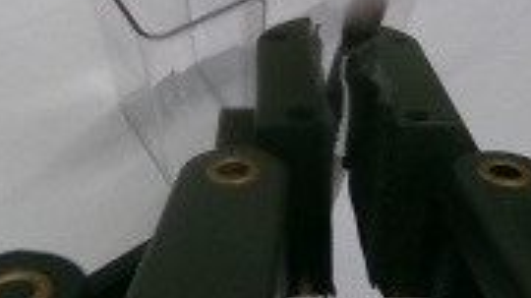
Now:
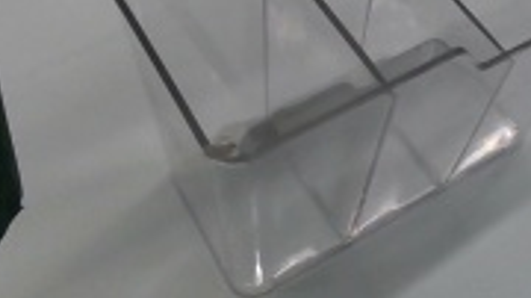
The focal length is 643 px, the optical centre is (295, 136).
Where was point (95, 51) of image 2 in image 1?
[56, 17]
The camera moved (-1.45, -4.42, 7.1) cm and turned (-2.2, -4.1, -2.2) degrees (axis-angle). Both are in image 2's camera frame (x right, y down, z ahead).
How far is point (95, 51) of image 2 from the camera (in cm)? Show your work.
In image 1: (56, 17)
Lens distortion: small
With the camera's turn undone = (56, 17) rotated by (2.2, 4.1, 2.2) degrees = (110, -14)
Disparity in y = -14 - 51 = -65 px
Pixels from centre = -14 - 136 = -150 px
Depth = (focal length · move down - pixels from centre · move ahead) / disparity = (643 · (-4.42) - (-150) · 7.1) / (-65) = (-2842.06 - (-1065)) / (-65) = -1777.06 / (-65) = 27.3 cm
